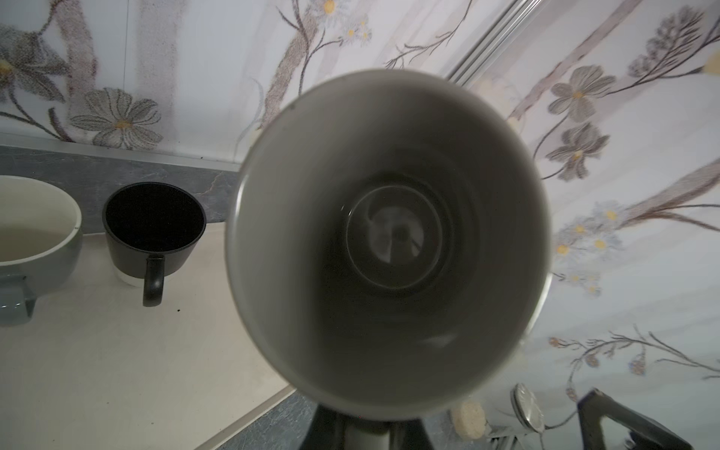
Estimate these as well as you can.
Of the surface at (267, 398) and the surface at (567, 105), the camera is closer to the surface at (267, 398).
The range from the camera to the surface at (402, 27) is 48.6 cm.
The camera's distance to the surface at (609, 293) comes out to 48.1 cm.
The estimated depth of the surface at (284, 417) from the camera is 33.2 cm.
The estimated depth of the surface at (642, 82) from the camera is 44.0 cm.
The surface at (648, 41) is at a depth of 43.5 cm.
